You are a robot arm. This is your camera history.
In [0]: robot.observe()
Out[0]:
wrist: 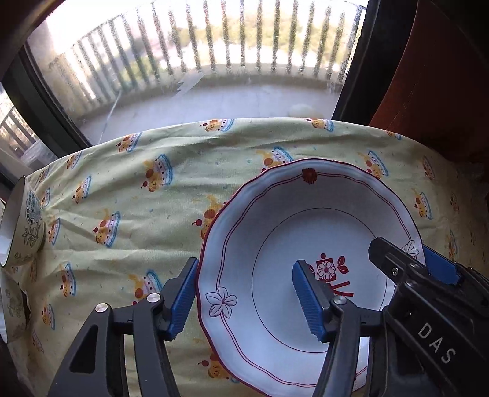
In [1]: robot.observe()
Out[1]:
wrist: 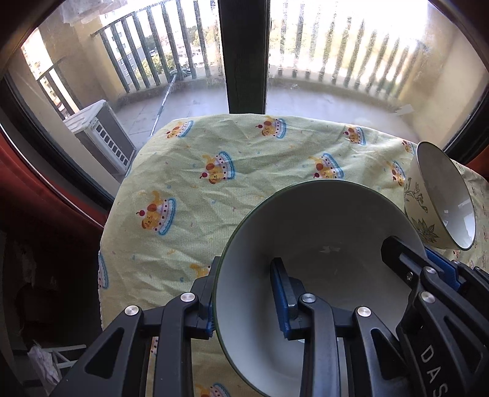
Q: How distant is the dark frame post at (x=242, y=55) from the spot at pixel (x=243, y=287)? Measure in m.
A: 0.337
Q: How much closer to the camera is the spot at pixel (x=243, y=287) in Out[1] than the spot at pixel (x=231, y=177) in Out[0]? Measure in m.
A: 0.075
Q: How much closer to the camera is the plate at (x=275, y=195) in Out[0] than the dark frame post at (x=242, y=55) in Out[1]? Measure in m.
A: 0.105
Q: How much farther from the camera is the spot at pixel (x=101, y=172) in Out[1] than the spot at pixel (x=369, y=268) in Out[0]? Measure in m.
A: 0.682
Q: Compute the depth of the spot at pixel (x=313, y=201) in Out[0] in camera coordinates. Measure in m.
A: 0.135
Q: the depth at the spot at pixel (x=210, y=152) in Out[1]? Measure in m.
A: 0.194
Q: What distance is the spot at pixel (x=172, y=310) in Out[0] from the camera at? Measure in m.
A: 0.068
